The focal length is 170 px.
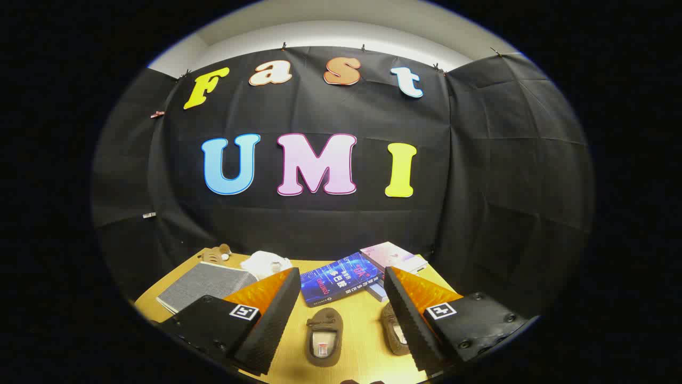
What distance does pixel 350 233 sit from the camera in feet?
2.805

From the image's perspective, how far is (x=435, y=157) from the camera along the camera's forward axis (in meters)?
0.862

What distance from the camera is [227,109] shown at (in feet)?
2.104

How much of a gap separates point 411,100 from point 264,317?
1.093 meters

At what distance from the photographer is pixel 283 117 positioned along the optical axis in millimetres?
704

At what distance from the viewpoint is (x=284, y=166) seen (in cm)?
75.0

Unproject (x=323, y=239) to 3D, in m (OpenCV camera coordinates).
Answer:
(-0.107, 0.227, 0.837)

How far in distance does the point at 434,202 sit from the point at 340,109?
29.90 inches

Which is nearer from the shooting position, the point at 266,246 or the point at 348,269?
the point at 348,269

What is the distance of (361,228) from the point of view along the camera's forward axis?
0.861m

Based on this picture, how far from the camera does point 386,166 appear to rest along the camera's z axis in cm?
82.6

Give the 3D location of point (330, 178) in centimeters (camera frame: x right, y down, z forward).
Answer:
(-6.8, -10.6, 79.4)

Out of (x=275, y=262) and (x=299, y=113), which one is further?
(x=299, y=113)

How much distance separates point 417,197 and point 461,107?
2.322ft

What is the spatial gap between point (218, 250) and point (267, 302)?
2.844 ft

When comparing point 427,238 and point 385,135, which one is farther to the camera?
point 427,238

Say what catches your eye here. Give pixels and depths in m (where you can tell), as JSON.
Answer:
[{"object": "wooden table", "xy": [352, 325], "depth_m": 0.372}, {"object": "grey storage box", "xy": [205, 285]}, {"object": "blue book", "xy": [341, 279], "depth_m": 0.518}]

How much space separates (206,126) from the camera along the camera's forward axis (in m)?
0.639
